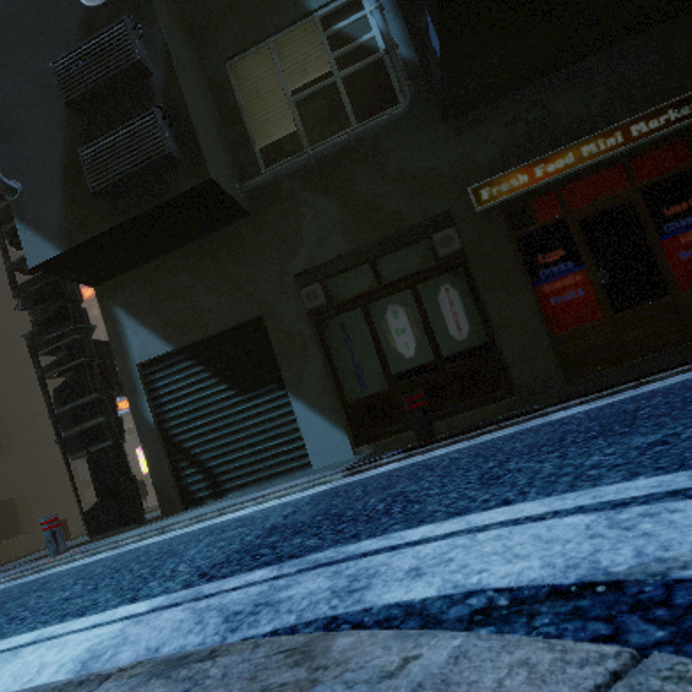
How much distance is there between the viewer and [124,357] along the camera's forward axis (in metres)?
9.01

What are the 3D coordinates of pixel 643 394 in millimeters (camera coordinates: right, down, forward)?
(2102, 377, 4284)

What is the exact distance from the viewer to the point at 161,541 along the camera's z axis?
490cm

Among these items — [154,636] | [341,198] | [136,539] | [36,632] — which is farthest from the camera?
[341,198]

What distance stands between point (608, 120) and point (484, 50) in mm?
2100

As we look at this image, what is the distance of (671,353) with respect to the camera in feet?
25.0

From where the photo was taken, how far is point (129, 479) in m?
9.17

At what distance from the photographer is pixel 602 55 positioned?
8097 mm

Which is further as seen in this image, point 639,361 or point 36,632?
point 639,361

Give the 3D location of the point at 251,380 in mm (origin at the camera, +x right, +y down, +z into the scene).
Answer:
(-1503, 569, 8671)

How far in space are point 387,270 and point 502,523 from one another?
23.4 ft

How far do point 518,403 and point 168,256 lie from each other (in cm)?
575

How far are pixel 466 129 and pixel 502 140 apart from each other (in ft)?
1.64

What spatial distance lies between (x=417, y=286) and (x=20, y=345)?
19561 millimetres

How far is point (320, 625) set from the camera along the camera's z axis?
51.6 inches

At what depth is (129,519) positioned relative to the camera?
8688 millimetres

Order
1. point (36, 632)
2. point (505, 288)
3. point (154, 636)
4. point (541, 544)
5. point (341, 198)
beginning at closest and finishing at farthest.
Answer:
1. point (541, 544)
2. point (154, 636)
3. point (36, 632)
4. point (505, 288)
5. point (341, 198)

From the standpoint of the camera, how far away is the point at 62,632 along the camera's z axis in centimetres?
205

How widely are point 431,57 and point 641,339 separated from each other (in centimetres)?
444

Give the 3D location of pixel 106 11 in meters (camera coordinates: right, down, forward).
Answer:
(-3.31, -4.52, 7.86)

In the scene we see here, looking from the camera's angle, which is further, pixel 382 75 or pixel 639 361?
pixel 382 75

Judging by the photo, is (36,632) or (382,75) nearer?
(36,632)

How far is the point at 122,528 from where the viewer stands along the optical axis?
8.69 metres
